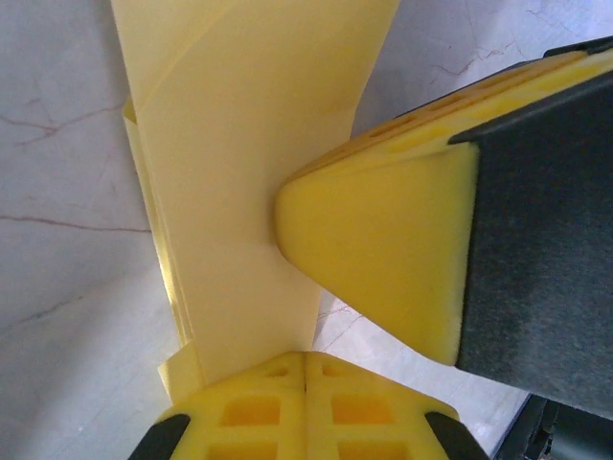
The picture puts the paper at column 249, row 144 at a depth of 6.9 cm.
The picture puts the point at column 211, row 390 at a depth of 7.2 cm.
The picture puts the point at column 117, row 350 at a depth of 6.2 cm.
The picture puts the point at column 248, row 157 at a depth of 7.0 cm.
